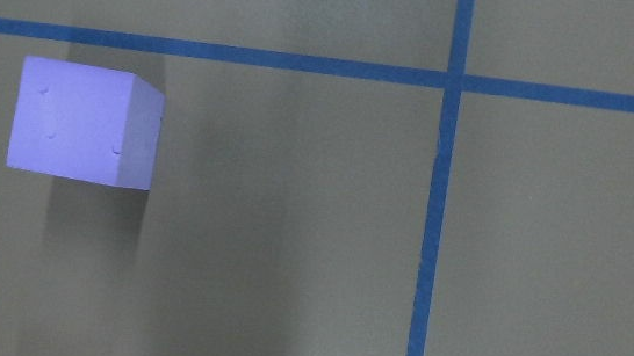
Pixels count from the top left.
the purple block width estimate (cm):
8
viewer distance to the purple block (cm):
28
